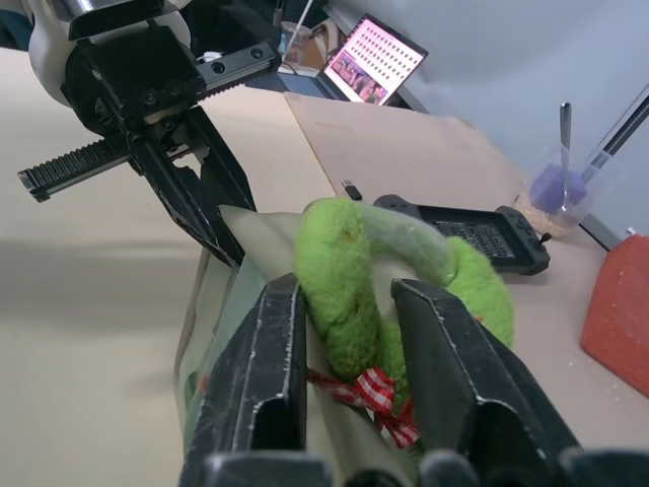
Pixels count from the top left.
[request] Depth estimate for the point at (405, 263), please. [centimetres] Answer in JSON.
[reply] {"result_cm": 11.7}
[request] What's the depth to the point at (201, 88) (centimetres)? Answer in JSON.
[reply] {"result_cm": 16.7}
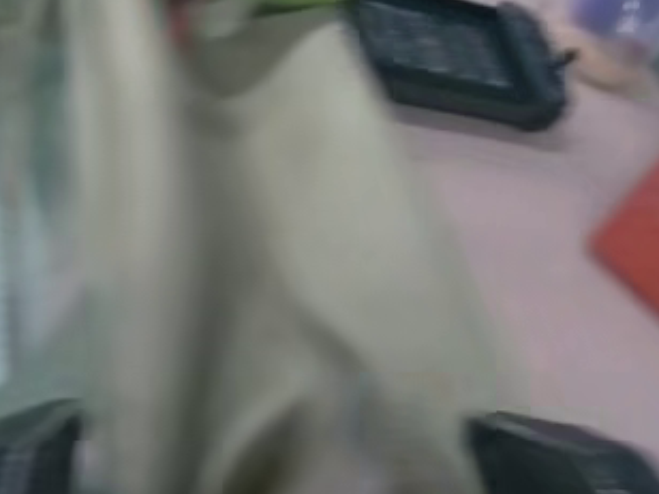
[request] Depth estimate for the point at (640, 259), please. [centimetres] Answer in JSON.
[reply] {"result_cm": 49.9}
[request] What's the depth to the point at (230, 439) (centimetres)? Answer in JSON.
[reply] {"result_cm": 10.0}
